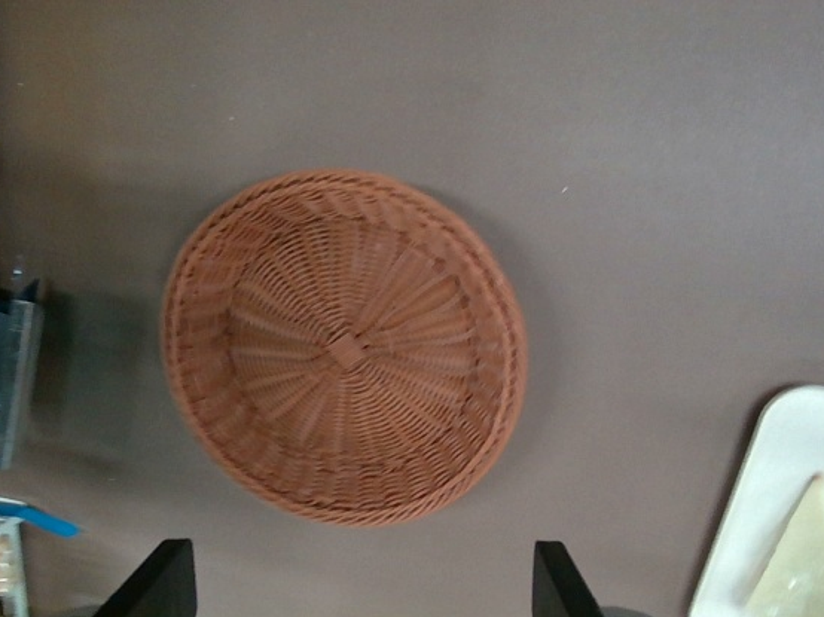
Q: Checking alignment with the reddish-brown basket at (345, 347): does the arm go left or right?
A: Left
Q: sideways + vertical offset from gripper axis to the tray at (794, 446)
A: Right: 32.8 centimeters, down: 6.6 centimeters
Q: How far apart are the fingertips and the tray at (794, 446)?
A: 44.8 centimeters
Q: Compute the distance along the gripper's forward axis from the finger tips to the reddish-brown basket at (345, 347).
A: 33.4 centimeters
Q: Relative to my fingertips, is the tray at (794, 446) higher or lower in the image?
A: Higher
